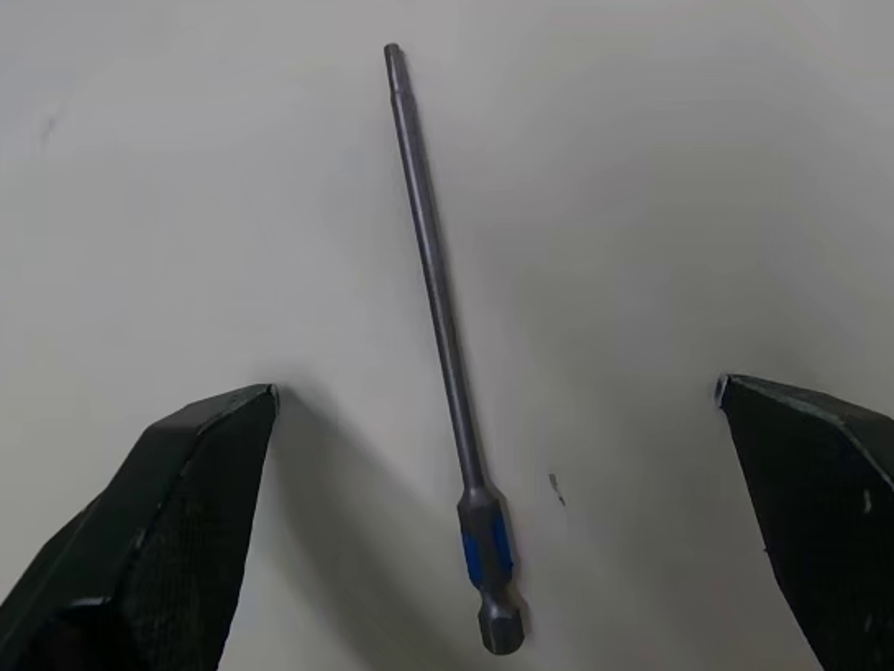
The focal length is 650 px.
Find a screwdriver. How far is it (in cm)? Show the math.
Location: (484, 535)
Edges: (392, 45), (506, 653)
Size in pixels = sqrt((506 - 392)**2 + (653 - 45)**2) = 619 px
Physical size ~ 9.6 cm
Depth = focal length * physical size / size in pixels = 650 * 9.6 / 619 = 10.1 cm
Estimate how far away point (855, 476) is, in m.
0.069
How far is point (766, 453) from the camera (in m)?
0.086
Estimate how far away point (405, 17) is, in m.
0.100
